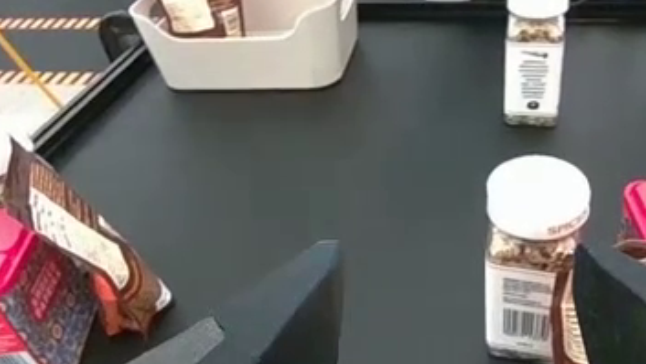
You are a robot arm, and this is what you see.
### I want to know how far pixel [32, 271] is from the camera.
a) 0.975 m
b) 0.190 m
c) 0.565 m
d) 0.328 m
d

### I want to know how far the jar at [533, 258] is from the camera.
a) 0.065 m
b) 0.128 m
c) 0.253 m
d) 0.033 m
c

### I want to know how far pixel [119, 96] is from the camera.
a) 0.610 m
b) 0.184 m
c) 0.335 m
a

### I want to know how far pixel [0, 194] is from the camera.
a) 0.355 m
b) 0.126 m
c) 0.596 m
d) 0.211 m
a

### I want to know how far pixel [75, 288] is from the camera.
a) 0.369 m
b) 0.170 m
a

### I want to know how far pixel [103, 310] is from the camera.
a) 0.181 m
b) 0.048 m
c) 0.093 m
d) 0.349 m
d

